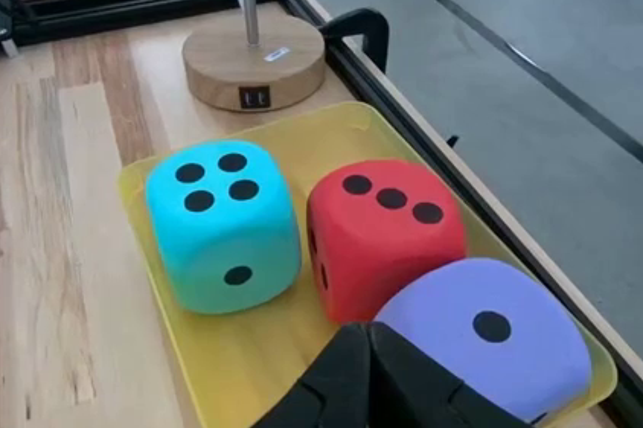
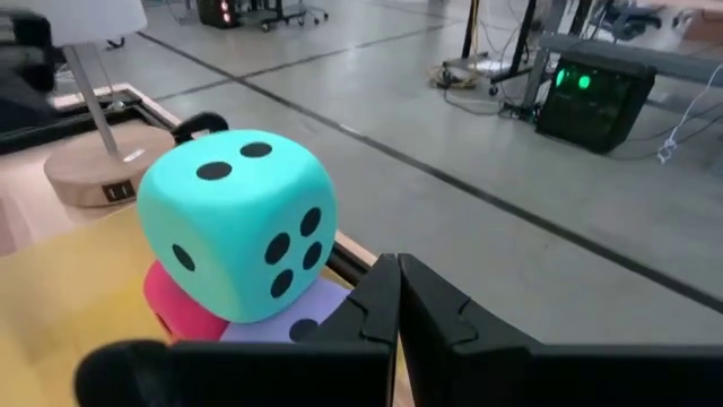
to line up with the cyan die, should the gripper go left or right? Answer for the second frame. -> Left.
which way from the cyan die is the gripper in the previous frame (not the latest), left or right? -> Right.
